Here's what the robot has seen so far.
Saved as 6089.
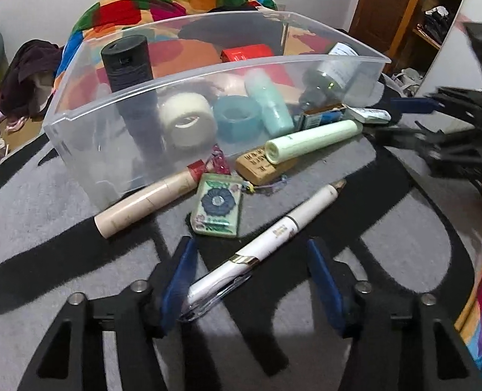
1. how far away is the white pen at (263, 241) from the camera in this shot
11.7cm
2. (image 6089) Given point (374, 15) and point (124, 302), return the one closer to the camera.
point (124, 302)
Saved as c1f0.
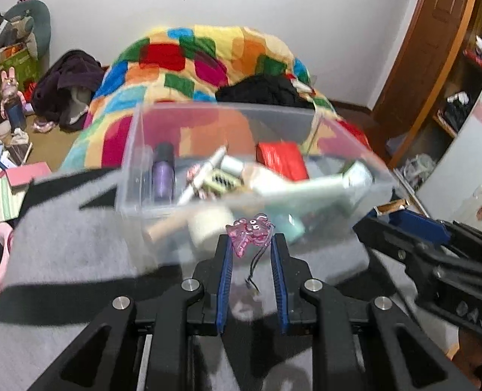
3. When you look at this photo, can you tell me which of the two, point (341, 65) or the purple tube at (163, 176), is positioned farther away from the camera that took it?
point (341, 65)
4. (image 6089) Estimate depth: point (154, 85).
9.3cm
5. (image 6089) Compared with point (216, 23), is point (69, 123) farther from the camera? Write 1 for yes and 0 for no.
0
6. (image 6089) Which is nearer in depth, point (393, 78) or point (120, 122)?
point (120, 122)
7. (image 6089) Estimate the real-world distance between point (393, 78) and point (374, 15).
91.3cm
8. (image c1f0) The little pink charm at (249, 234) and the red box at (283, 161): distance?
16.4cm
